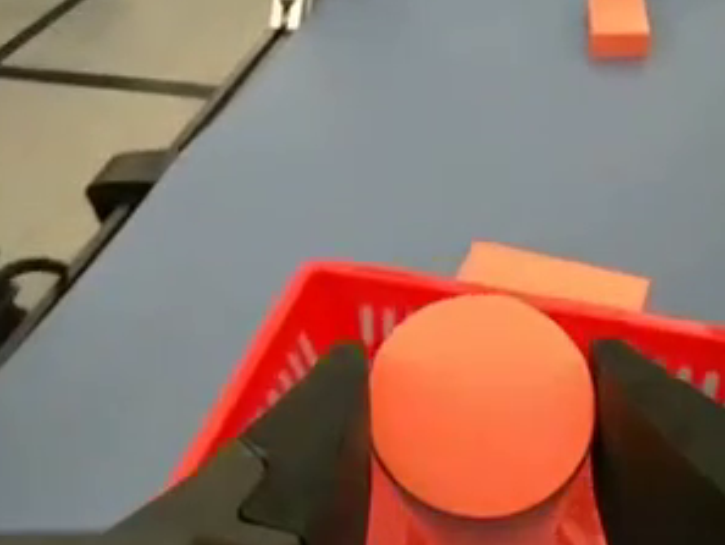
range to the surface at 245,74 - 0.431 metres.
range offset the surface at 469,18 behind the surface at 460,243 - 0.135 metres.
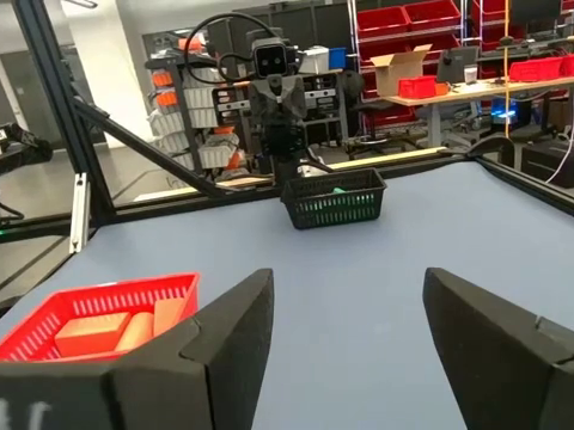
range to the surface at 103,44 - 4.479 metres.
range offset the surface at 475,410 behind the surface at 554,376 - 0.022 metres.
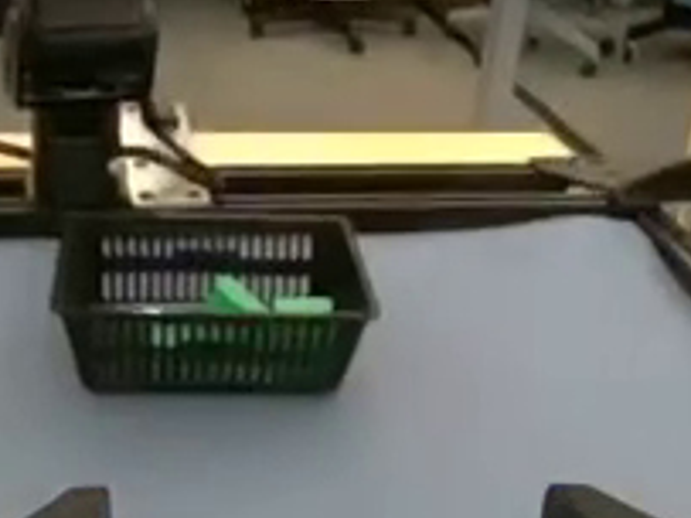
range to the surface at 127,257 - 0.578 metres.
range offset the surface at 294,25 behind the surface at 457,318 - 3.438 metres.
